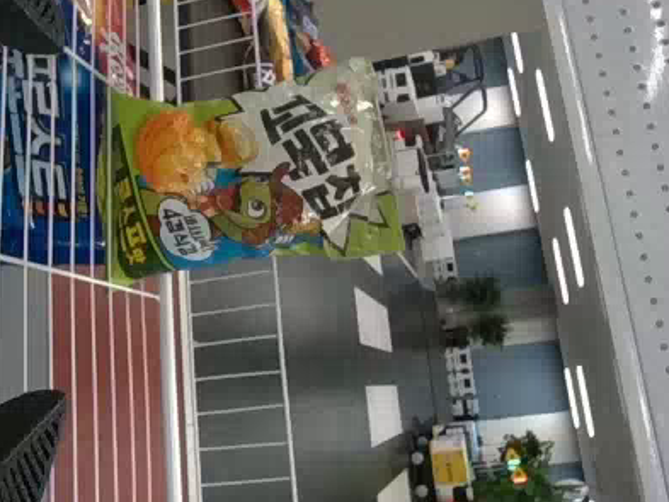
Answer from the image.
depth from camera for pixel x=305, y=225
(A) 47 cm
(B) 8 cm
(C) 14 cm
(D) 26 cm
A
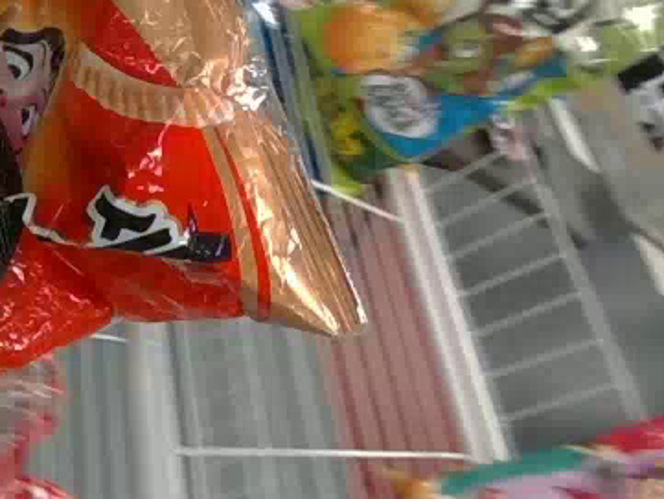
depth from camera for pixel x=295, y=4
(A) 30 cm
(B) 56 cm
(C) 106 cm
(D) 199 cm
B
